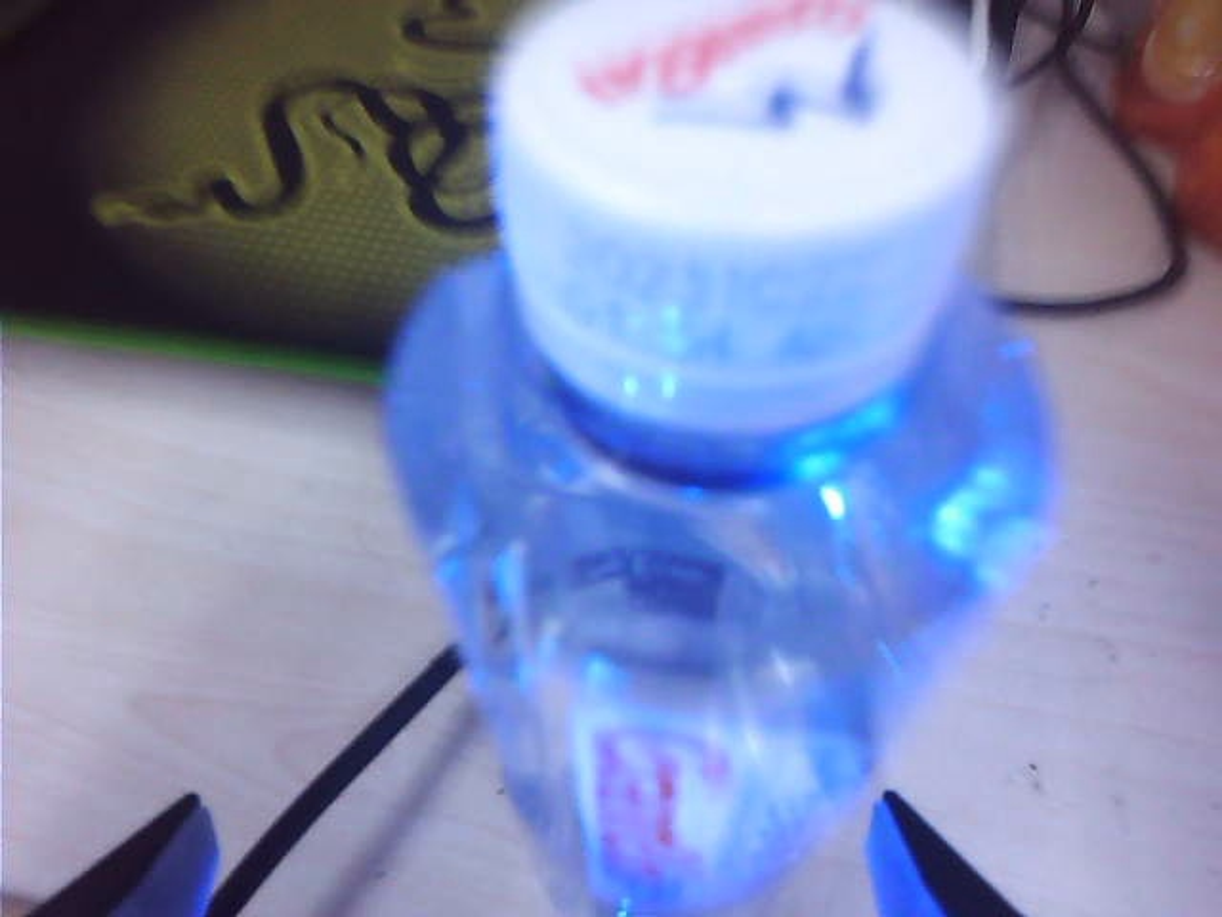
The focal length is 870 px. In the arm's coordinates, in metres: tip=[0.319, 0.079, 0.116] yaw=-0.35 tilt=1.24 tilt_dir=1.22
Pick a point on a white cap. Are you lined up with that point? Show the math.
White cap: pixel (739, 182)
Spot straight below the gripper: (540, 794)
Gap right in the image ≈ 0.014 m
Gap up in the image ≈ 0.008 m
Image right, in the arm's axes = (cos(yaw), sin(yaw)) = (cos(-0.35), sin(-0.35)) = (0.939, -0.343)
Image up, in the arm's axes = (-sin(yaw), cos(yaw)) = (0.343, 0.939)
Move = gap right × image right + gap up × image up = 0.014 × (0.939, -0.343) + 0.008 × (0.343, 0.939) = (0.016, 0.003) m
New position = tip + move = (0.319, 0.079) + (0.016, 0.003) = (0.335, 0.082) m
Distance to move = √(0.016² + 0.003²) = 0.016 m
Lined up (within 0.02 m)? 0.016 < 0.02, so yes
